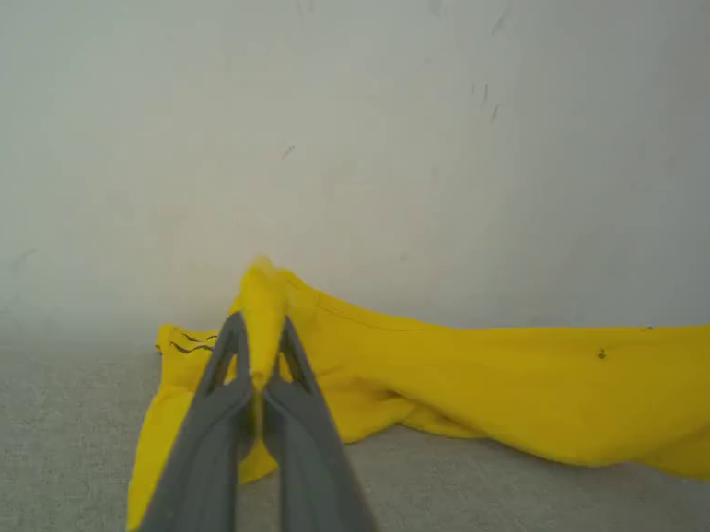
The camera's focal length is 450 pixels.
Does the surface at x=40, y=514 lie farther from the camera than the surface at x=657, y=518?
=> no
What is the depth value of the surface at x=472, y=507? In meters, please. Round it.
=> around 0.27 meters
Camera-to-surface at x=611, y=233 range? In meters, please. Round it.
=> around 0.55 meters
